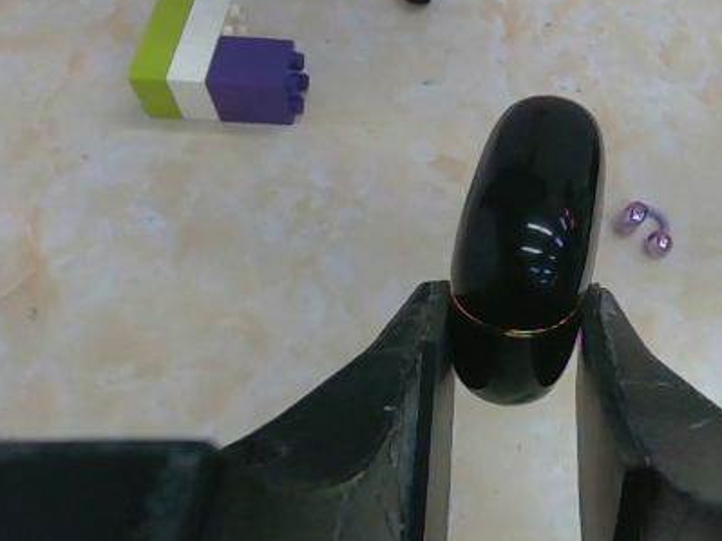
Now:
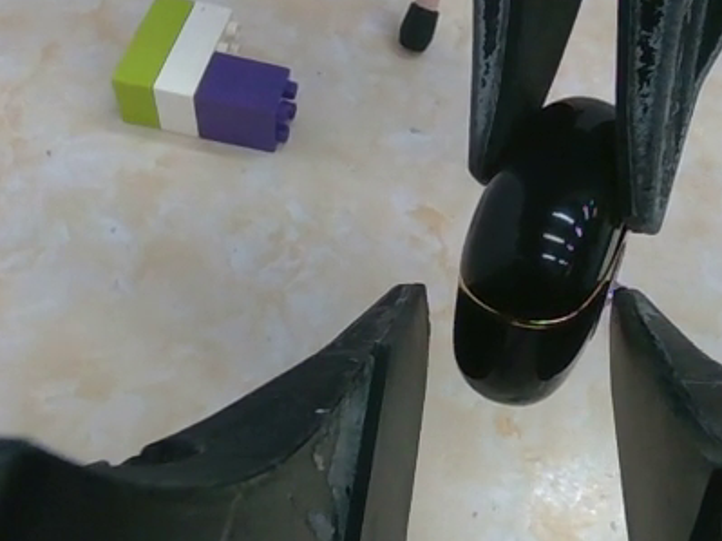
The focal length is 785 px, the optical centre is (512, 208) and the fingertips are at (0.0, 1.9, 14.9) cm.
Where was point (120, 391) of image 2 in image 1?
[172, 368]
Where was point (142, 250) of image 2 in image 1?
[178, 235]
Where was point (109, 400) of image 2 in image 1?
[163, 377]
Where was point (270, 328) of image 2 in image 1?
[306, 291]
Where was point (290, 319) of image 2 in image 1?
[323, 281]
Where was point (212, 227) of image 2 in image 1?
[242, 204]
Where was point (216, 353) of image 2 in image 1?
[257, 322]
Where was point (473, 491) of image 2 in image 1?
[516, 426]
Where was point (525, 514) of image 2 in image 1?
[569, 442]
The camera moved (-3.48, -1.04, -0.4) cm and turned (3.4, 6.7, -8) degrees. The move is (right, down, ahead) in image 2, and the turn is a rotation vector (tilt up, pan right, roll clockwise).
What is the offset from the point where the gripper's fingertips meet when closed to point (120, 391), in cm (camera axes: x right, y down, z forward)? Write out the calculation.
In image 1: (172, 368)
Lens distortion: small
With the camera's turn undone = (172, 368) rotated by (-3.4, -6.7, 8) degrees = (27, 369)
Parallax in x = 27 - 120 = -93 px
Pixels from centre = 27 - 512 = -485 px
Depth = (focal length * move right - pixels from centre * move ahead) / parallax = (785 * (-3.48) - (-485) * (-0.4)) / (-93) = (-2731.8 - 194) / (-93) = -2925.8 / (-93) = 31.5 cm
Right of the camera = (x - centre x) * depth / focal length = (120 - 512) * 31.5 / 785 = -15.7 cm
Down from the camera = (y - centre y) * depth / focal length = (391 - 208) * 31.5 / 785 = 7.3 cm
From the fingertips = (right, down, depth) - fingertips = (-15.7, 7.3, 31.5) - (0.0, 1.9, 14.9) = (-15.7, 5.4, 16.6) cm
If I closed now, would that point be between the fingertips? no
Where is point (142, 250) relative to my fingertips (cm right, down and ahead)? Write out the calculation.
In image 1: (178, 235)
Lens distortion: small
With the camera's turn undone = (178, 235) rotated by (-3.4, -6.7, 8) degrees = (59, 228)
Parallax in x = 59 - 142 = -83 px
Pixels from centre = 59 - 512 = -453 px
Depth = (focal length * move right - pixels from centre * move ahead) / parallax = (785 * (-3.48) - (-453) * (-0.4)) / (-83) = (-2731.8 - 181.2) / (-83) = -2913 / (-83) = 35.1 cm
Right of the camera: about -16.7 cm
Down from the camera: about 1.9 cm
From the fingertips = (right, down, depth) - fingertips = (-16.7, 1.9, 35.1) - (0.0, 1.9, 14.9) = (-16.7, 0.0, 20.2) cm
If I closed now, would that point be between the fingertips? no
